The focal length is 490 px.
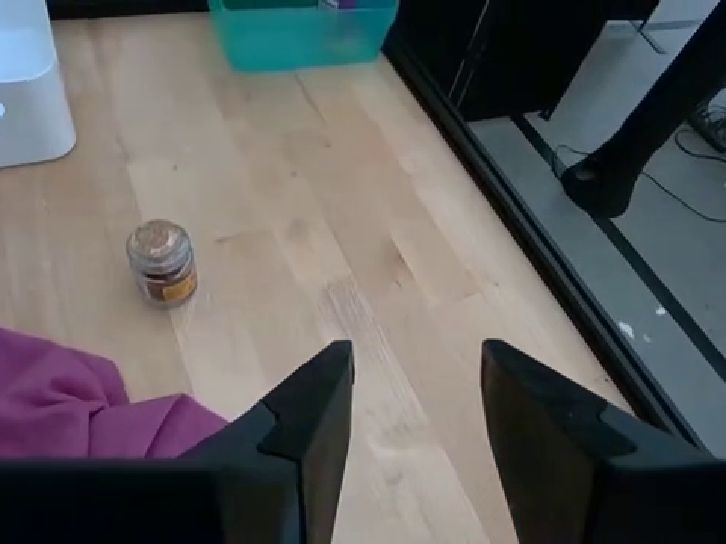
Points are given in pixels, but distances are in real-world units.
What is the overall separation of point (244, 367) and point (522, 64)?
5.662ft

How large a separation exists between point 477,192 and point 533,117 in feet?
5.699

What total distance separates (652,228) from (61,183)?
189.9 cm

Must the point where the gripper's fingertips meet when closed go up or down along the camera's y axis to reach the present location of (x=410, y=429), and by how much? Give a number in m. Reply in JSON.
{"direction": "down", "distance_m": 0.090}

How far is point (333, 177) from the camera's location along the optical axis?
45.0 centimetres

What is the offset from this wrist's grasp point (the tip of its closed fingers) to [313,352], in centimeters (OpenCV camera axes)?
(-4.8, 3.9, 24.5)

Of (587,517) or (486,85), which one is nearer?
(587,517)

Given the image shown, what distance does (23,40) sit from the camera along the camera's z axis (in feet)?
1.529

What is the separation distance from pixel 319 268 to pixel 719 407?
1.529 metres

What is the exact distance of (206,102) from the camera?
1.555ft

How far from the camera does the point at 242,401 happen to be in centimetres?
32.6

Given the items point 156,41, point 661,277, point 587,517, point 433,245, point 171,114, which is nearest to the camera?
point 587,517

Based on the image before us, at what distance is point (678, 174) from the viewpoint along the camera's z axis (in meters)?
1.981

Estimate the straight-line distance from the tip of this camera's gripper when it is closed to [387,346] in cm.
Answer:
26.1

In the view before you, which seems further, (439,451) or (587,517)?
(439,451)

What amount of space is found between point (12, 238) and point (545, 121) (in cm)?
201.9

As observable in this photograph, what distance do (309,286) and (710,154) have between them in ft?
7.783

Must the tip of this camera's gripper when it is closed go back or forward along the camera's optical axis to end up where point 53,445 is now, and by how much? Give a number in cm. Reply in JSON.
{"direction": "forward", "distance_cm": 15.2}

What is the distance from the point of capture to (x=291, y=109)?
489mm

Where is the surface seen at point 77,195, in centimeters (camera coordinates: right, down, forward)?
(-22.6, -6.1, 39.0)

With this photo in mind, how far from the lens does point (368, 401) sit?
34.2 centimetres

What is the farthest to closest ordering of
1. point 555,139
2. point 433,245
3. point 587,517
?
point 555,139, point 433,245, point 587,517

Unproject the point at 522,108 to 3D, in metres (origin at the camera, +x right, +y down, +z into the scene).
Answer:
(0.630, -0.647, 1.919)

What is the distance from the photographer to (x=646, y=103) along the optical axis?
150.5 cm

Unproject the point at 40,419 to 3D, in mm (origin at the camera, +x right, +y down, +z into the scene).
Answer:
(-174, 80, 263)

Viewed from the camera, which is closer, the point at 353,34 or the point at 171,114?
the point at 171,114

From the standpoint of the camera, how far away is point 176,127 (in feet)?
1.471
